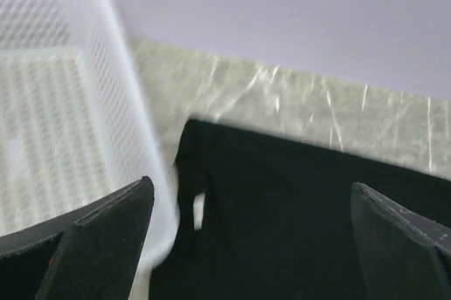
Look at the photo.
Along where the gripper points, the separation between its tips and the black cloth at (267,281) is 61 millimetres.
For the fingers to line up with the black cloth at (267,281), the hand should shift 8 millimetres to the right.
